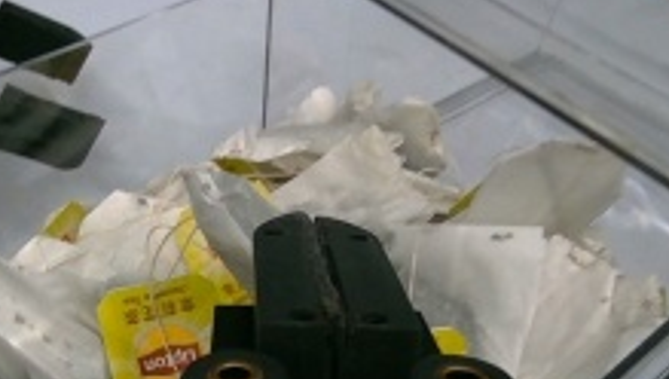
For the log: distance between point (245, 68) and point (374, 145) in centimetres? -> about 5.8 centimetres
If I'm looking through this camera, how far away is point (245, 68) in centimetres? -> about 22.4 centimetres
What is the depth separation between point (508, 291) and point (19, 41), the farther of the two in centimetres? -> about 11.2 centimetres
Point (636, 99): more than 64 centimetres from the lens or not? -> no
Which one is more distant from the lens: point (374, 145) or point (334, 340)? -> point (374, 145)
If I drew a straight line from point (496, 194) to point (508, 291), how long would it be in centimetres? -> about 2.5 centimetres
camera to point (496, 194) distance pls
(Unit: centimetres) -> about 17.1 centimetres
